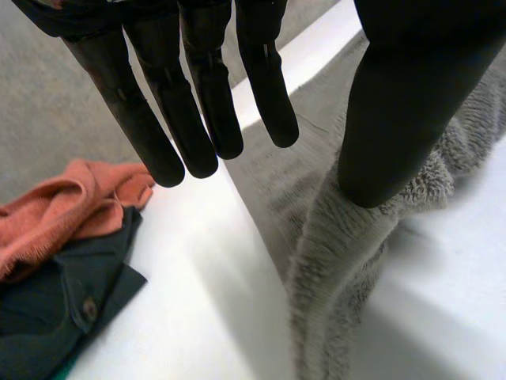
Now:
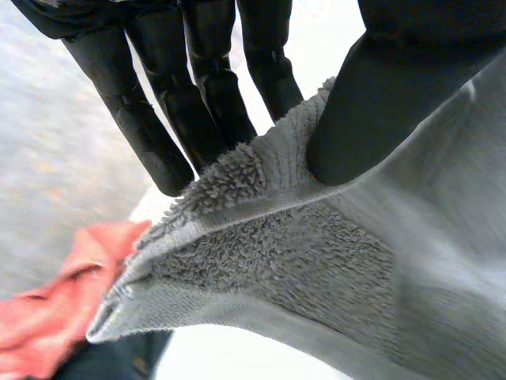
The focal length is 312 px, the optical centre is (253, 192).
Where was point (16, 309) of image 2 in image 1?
out of view
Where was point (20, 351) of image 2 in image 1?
out of view
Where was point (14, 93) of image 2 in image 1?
out of view
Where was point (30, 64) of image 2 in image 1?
out of view
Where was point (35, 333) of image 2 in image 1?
out of view
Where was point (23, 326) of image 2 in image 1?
out of view
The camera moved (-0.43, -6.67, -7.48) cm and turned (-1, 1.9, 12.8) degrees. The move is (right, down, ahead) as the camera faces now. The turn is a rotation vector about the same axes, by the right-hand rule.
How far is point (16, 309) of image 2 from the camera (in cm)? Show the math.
In image 1: out of view, so can't triangulate
Depth ≈ 42.1 cm
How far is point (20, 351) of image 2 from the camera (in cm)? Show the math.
In image 1: out of view, so can't triangulate
Depth ≈ 34.5 cm
